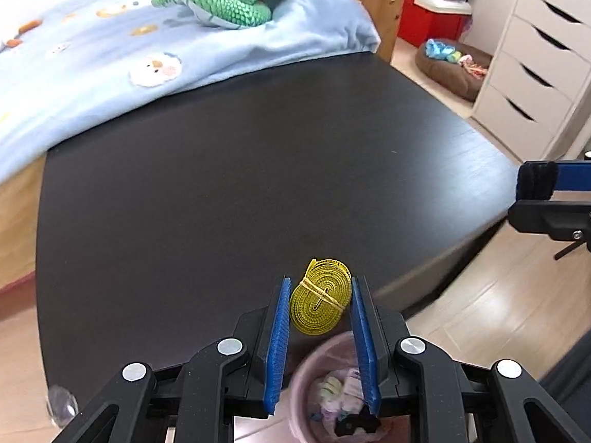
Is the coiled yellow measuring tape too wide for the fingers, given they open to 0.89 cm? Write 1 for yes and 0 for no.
1
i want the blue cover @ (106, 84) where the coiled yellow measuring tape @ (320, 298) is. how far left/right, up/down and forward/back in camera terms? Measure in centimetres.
32.5 cm right, 22.1 cm down, 26.1 cm back
